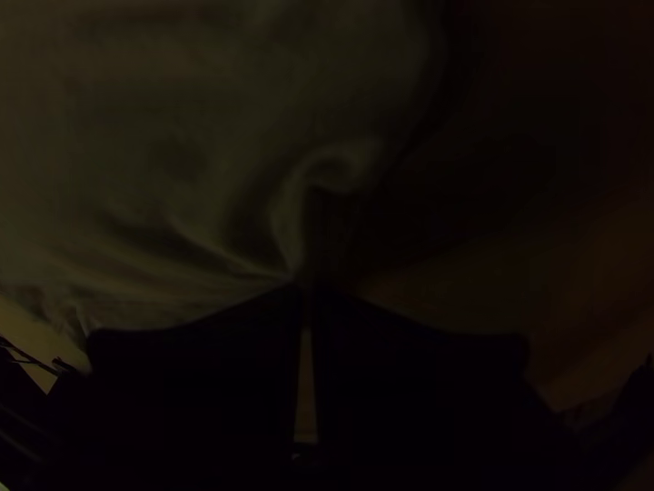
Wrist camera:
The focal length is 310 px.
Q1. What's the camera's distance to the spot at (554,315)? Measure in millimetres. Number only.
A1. 126

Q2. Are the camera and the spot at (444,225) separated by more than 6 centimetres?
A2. yes

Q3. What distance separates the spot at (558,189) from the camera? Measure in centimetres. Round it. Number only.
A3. 9

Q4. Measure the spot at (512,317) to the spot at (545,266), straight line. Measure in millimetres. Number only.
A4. 30

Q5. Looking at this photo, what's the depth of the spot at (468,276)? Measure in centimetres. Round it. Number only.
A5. 11

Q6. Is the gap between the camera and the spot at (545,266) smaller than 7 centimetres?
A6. no

